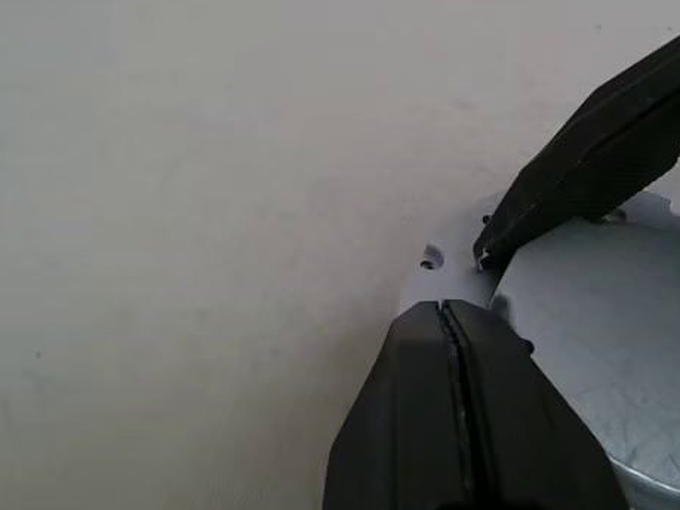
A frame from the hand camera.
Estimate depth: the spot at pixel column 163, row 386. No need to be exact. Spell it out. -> five inches
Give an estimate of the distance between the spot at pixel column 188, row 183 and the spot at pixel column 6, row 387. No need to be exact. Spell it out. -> three inches
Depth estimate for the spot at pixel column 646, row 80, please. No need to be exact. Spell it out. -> four inches
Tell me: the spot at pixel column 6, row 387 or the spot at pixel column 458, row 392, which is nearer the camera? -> the spot at pixel column 458, row 392
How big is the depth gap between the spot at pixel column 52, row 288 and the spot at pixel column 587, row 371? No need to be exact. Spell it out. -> two inches
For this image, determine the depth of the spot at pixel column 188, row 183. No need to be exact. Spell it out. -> seven inches
